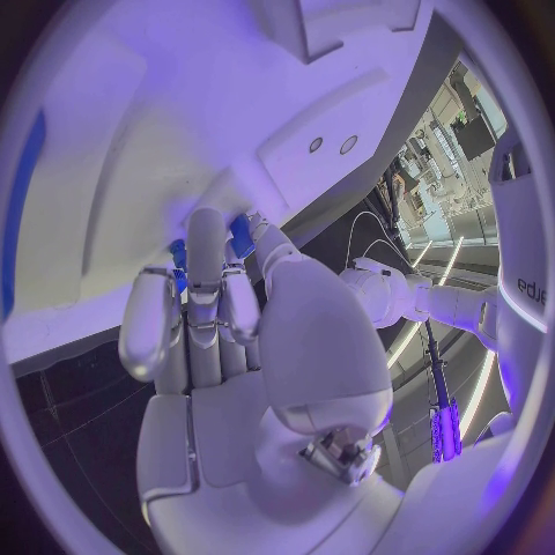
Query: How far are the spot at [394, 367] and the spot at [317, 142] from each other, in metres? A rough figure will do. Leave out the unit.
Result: 3.75
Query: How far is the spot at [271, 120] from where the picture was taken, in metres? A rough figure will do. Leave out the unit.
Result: 0.07
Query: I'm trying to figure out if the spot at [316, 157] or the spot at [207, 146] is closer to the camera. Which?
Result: spot at [207, 146]
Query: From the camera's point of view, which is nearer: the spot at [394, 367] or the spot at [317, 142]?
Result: spot at [317, 142]
